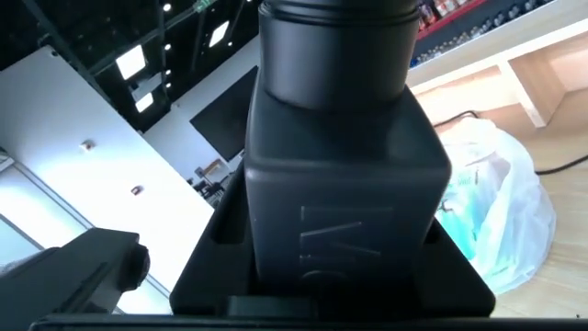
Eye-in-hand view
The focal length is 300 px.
[request] Checking: how far is the surface at (553, 82) from the surface at (499, 255)?
a) 0.402m
b) 0.233m
[reply] a
[request] Which sits further from the lens, the surface at (499, 255) or the surface at (553, 82)?
a) the surface at (499, 255)
b) the surface at (553, 82)
[reply] b
[request] Quick check: how far is the surface at (548, 106) from the surface at (497, 229)?
a) 0.339m
b) 0.198m
[reply] a
[request] Could you check if the surface at (548, 106) is closer to the camera than 0.3m?
a) No
b) Yes
[reply] a
[request] Verify: the surface at (236, 279) has smaller depth from the camera than the surface at (539, 74).
a) Yes
b) No
[reply] a
[request] What's the depth of the surface at (497, 229) in this frame?
a) 0.083m
b) 0.363m
c) 0.173m
[reply] b
